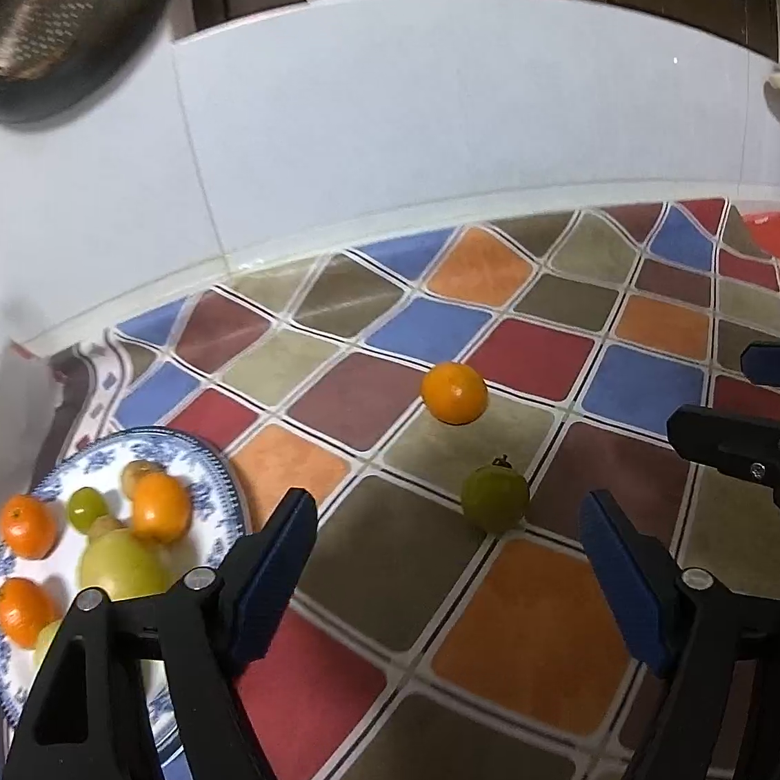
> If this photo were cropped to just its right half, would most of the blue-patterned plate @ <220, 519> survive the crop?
no
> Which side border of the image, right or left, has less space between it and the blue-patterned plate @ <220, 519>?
left
